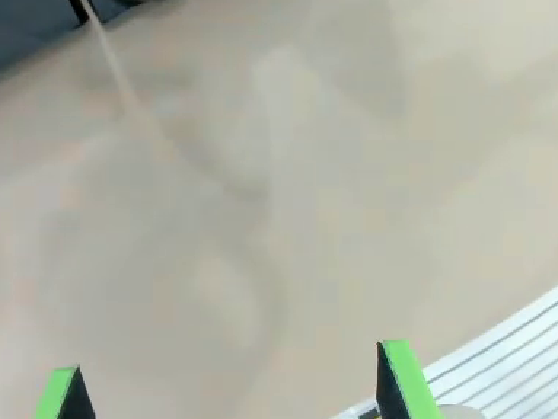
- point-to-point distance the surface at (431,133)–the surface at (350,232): 0.109 meters
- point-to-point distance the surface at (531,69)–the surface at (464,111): 0.087 meters
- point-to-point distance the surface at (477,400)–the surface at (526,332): 0.114 meters
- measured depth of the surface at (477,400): 0.663 meters
